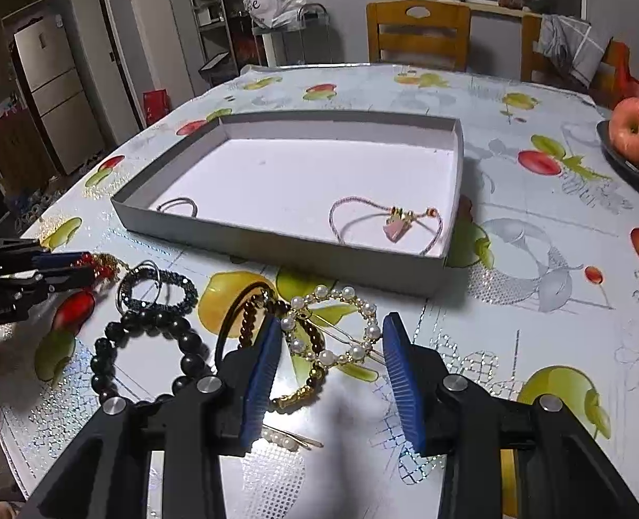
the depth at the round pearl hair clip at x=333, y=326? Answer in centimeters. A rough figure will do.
18 cm.
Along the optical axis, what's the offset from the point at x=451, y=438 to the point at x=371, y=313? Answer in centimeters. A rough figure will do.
By about 7 cm.
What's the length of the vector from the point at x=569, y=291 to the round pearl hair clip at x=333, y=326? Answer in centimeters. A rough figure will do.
approx 16 cm
